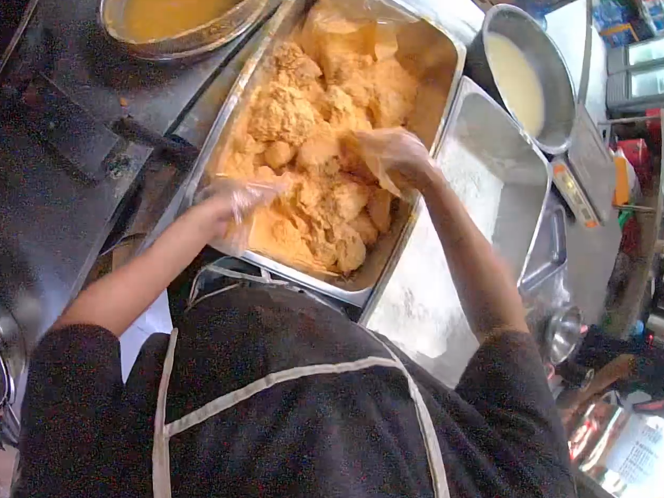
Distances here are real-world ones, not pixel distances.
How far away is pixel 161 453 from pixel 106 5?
0.613 m

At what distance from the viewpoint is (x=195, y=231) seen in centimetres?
35.8

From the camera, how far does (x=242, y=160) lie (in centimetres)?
51.5

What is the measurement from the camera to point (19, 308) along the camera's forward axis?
409 mm

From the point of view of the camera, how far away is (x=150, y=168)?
19.30 inches

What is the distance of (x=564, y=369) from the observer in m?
0.903

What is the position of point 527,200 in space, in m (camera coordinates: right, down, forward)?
(0.513, -0.121, 0.726)

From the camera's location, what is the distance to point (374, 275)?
0.510 metres

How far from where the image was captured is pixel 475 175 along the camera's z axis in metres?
0.654

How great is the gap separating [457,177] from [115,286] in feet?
2.089

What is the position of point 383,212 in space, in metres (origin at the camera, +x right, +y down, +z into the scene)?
(0.085, -0.059, 0.531)

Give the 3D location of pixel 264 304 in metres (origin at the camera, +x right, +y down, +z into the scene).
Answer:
(-0.086, 0.072, 0.409)

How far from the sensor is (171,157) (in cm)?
50.7

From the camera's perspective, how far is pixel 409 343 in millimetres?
667
